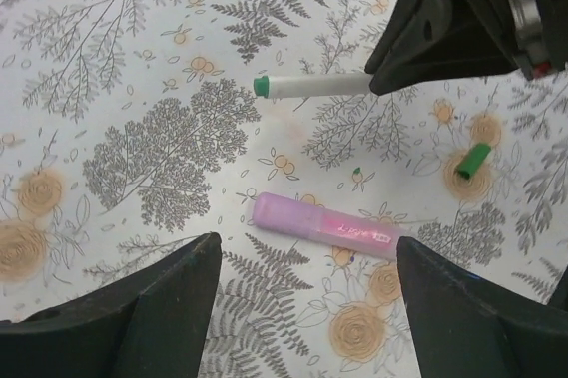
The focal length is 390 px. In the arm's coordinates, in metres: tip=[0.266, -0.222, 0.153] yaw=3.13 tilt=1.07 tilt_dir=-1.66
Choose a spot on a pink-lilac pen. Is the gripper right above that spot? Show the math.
Pink-lilac pen: at (278, 213)
Where the gripper would land: (281, 257)
Offset right in the picture ≈ -0.004 m
Offset up in the picture ≈ 0.028 m
Picture right, in the arm's axes = (cos(yaw), sin(yaw)) = (cos(3.13), sin(3.13)) = (-1.000, 0.012)
Picture up, in the arm's axes = (-sin(yaw), cos(yaw)) = (-0.012, -1.000)
Move = offset right × picture right + offset up × picture up = -0.004 × (-1.000, 0.012) + 0.028 × (-0.012, -1.000) = (0.004, -0.028) m
Goal = tip + move = (0.266, -0.222) + (0.004, -0.028) = (0.270, -0.250) m
Length of the move = √(0.004² + (-0.028)²) = 0.028 m
Lined up (within 0.02 m)? 0.028 ≥ 0.02, so no
